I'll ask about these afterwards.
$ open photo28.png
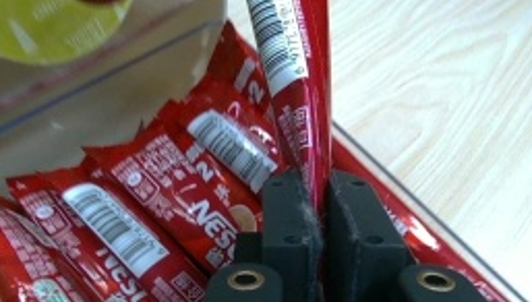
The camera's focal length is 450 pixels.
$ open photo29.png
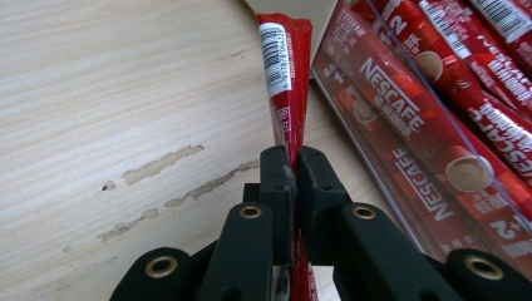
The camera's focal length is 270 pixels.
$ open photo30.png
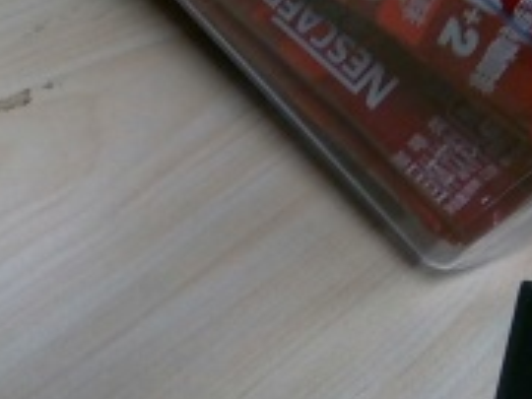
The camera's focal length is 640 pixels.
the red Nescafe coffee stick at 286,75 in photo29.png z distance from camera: 9.6 centimetres
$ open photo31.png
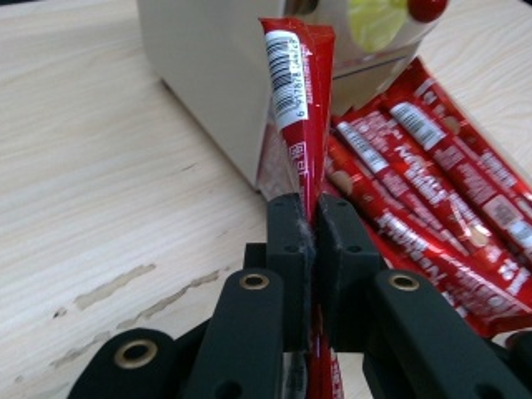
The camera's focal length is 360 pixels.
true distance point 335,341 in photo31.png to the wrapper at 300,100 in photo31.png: 6.1 centimetres
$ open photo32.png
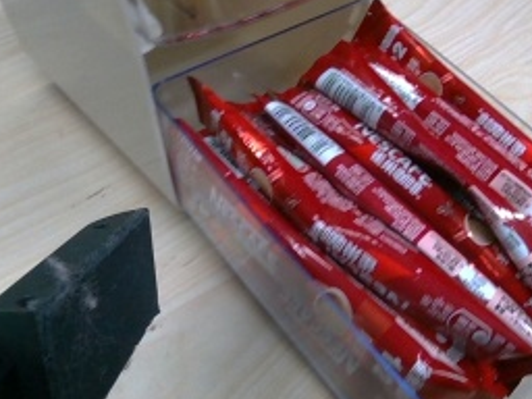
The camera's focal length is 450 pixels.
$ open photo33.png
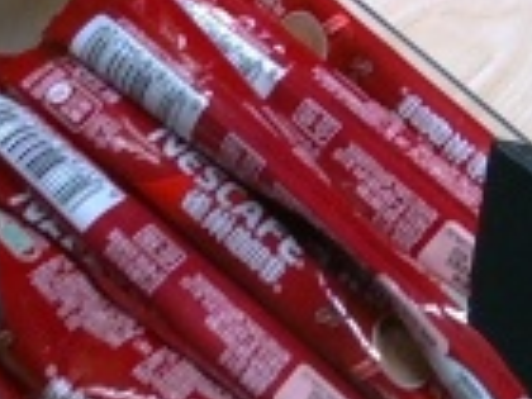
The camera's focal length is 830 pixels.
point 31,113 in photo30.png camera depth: 17.1 centimetres
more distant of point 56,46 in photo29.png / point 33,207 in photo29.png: point 56,46 in photo29.png
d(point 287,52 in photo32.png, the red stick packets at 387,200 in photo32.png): 8.6 centimetres
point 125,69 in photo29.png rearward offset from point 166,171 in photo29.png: 2.5 centimetres
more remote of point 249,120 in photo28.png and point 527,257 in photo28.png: point 527,257 in photo28.png
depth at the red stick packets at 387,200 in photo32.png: 16.2 centimetres
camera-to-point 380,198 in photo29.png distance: 16.1 centimetres
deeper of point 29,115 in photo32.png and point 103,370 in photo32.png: point 29,115 in photo32.png
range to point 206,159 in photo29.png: 15.5 centimetres
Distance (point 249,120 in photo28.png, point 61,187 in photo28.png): 6.5 centimetres
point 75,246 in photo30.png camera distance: 14.9 centimetres
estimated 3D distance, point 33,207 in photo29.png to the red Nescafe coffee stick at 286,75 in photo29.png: 13.6 centimetres
